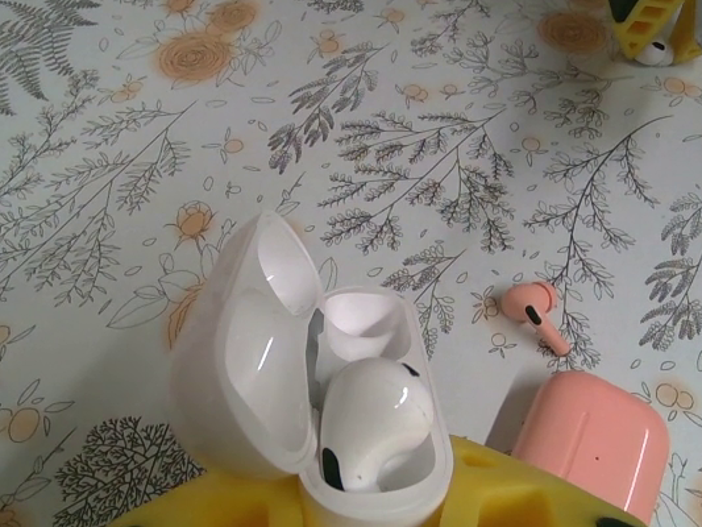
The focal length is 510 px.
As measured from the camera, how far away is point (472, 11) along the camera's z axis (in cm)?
31.3

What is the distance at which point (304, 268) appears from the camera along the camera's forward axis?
0.10 metres

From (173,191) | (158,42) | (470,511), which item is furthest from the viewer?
(158,42)

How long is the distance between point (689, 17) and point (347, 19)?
186mm

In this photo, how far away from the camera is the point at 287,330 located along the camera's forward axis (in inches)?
3.12

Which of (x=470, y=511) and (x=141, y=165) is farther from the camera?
(x=141, y=165)

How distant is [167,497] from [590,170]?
0.779 ft

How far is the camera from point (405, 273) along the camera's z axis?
0.22 metres

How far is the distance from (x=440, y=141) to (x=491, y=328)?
0.10 meters

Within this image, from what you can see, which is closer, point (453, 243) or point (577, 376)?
point (577, 376)

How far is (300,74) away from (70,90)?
12.8cm

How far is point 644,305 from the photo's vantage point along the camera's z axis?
0.21 metres

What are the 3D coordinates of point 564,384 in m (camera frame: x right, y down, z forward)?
(0.073, 0.041, 0.172)

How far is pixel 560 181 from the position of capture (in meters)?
0.24

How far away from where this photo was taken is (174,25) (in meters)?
0.32

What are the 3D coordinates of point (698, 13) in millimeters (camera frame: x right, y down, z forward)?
(130, -93, 190)

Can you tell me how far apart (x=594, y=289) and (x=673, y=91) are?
0.14 m

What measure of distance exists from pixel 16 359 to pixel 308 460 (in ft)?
0.63

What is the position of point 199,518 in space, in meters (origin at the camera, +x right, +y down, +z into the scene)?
(-0.019, 0.032, 0.063)

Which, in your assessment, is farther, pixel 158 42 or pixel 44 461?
pixel 158 42

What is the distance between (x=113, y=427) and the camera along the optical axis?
0.19 m

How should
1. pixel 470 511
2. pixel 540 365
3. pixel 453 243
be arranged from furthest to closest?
pixel 453 243 → pixel 540 365 → pixel 470 511

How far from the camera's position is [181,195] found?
245 mm
